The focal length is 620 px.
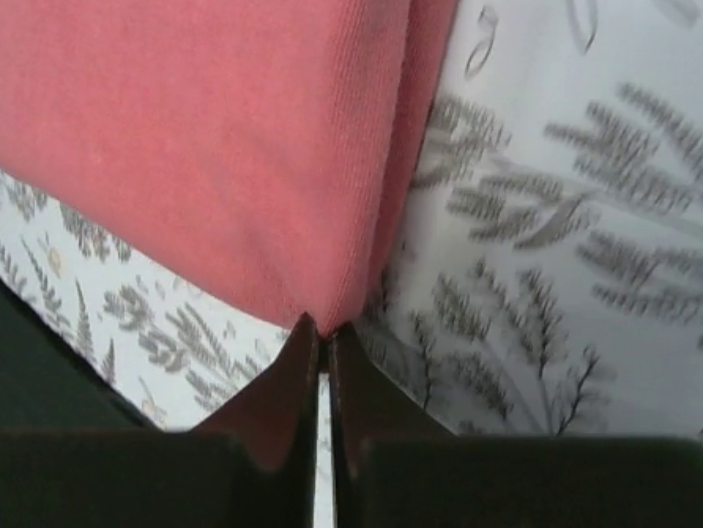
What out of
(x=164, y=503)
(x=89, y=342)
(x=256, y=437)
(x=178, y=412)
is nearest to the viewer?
(x=164, y=503)

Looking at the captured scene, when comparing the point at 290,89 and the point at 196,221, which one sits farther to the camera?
the point at 196,221

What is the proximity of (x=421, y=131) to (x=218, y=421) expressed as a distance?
69mm

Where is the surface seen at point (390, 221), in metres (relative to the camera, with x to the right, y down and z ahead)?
(0.008, -0.009, 0.132)

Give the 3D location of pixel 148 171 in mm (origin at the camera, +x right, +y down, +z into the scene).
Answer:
(-56, -26, 168)

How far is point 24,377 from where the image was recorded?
31.2 cm

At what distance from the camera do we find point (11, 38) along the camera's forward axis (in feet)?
0.639

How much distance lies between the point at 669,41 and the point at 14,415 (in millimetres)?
360

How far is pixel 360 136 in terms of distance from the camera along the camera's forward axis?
0.115m

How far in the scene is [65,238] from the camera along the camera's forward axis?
235mm

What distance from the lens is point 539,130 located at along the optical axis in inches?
4.29

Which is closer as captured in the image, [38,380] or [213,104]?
[213,104]

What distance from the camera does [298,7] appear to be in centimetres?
11.6

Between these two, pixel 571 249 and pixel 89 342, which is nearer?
pixel 571 249

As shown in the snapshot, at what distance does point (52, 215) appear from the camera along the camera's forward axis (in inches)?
9.26

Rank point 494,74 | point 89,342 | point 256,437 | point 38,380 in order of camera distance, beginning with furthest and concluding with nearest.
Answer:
point 38,380, point 89,342, point 494,74, point 256,437

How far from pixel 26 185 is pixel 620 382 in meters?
0.227

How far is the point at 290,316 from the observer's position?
15.1 centimetres

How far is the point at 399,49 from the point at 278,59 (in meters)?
0.027

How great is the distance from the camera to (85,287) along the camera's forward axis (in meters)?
0.236

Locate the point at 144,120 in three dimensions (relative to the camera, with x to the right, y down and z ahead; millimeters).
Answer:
(-56, -39, 163)

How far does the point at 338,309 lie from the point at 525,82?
5.8 centimetres

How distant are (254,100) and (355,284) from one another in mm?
46
